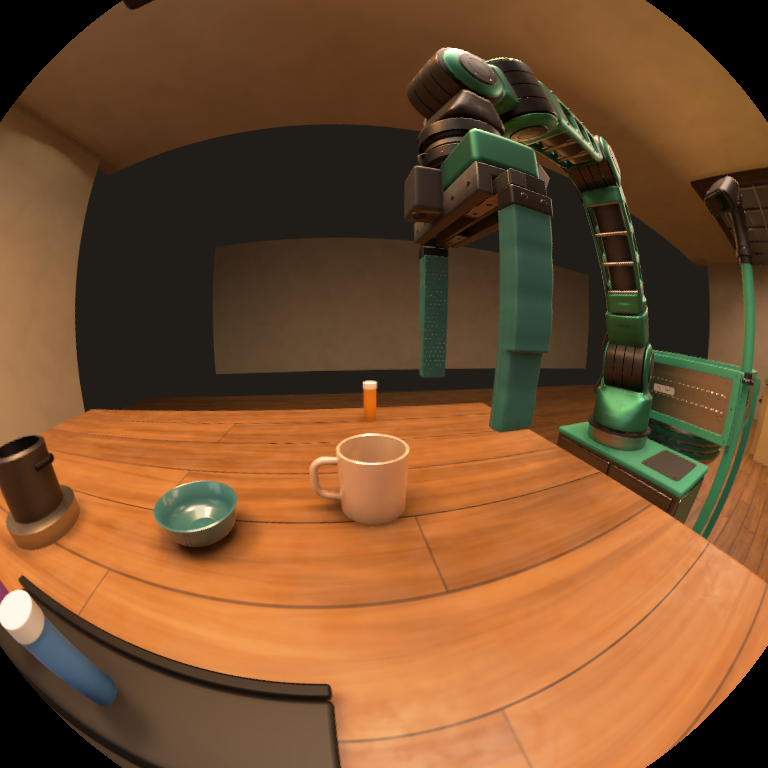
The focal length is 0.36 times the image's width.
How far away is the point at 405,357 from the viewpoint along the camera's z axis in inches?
267.23

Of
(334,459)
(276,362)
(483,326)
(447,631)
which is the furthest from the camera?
(483,326)

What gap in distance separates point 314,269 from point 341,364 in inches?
92.77

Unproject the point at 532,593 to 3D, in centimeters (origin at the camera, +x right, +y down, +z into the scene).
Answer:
(14.3, 20.2, 18.9)

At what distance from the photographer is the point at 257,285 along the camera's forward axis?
587.5cm

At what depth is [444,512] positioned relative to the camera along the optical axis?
33.9 cm

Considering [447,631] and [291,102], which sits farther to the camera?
[291,102]

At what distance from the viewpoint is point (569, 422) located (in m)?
2.853

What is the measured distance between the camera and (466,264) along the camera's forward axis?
6.546 m

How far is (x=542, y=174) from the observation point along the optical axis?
0.179 meters

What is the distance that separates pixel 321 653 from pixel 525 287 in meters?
0.283

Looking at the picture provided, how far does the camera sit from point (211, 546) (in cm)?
24.3

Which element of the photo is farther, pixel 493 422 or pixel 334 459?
pixel 334 459

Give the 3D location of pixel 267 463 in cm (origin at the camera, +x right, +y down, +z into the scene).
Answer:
(-21.0, 14.4, 46.2)

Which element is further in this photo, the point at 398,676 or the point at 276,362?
the point at 276,362

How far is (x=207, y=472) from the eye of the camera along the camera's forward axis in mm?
405

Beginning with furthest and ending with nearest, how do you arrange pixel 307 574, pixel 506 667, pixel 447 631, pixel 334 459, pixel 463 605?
pixel 334 459, pixel 307 574, pixel 463 605, pixel 447 631, pixel 506 667

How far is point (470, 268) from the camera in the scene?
658.2 cm

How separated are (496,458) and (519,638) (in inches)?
14.39

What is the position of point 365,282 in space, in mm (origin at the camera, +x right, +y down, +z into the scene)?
(-434, -2382, 6275)

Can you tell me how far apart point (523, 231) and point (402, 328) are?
6.655 m

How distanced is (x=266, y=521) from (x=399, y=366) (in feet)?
21.494

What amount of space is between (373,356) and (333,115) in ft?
17.255
